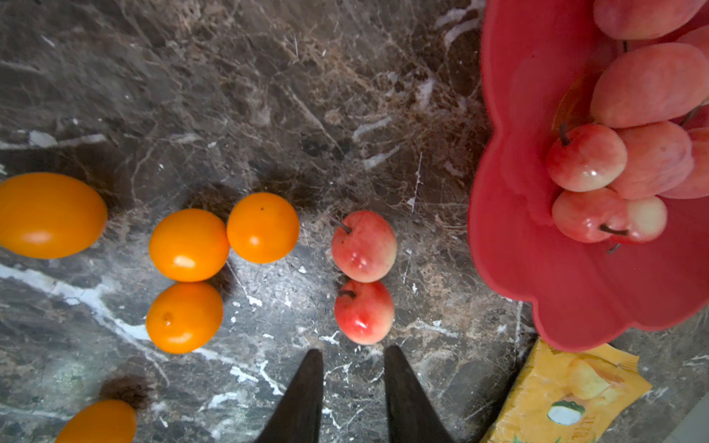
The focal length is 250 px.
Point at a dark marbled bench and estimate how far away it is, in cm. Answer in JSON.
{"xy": [229, 76], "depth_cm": 11.8}
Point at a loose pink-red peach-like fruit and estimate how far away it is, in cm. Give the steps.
Position in the image: (363, 311)
Opposite edges: (334, 311), (394, 313)
Size in pixels = √((394 − 334)² + (313 − 311)²) = 60 px
Real size ≈ 3.4 cm
Distance = focal length × real size / size in pixels = 250 × 3.4 / 60 = 14.2 cm
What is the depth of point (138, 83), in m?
0.11
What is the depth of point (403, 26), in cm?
12.8
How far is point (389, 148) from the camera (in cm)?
14.4
